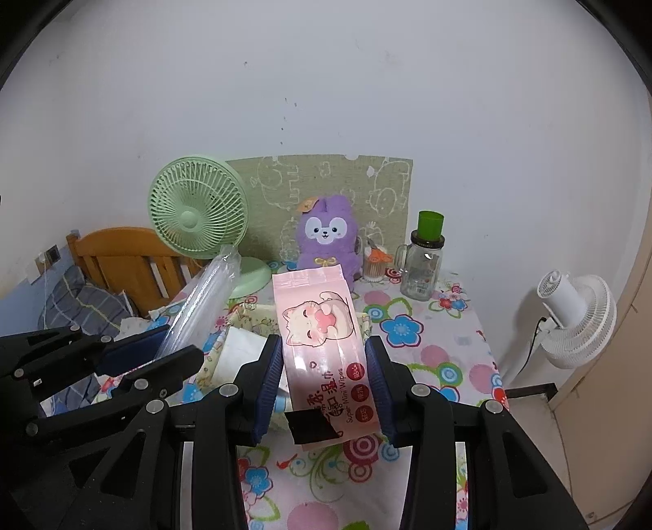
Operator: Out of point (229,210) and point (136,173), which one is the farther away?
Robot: point (136,173)
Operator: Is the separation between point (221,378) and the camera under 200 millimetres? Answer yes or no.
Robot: no
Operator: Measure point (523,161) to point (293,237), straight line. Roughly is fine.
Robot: approximately 655 millimetres
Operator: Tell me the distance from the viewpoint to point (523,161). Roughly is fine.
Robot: approximately 430 millimetres
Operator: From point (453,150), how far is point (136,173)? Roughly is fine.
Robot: approximately 925 millimetres
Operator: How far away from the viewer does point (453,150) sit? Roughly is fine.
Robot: approximately 469 millimetres
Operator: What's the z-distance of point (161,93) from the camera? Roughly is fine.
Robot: approximately 453 millimetres
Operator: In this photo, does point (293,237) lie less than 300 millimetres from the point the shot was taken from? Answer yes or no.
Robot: no
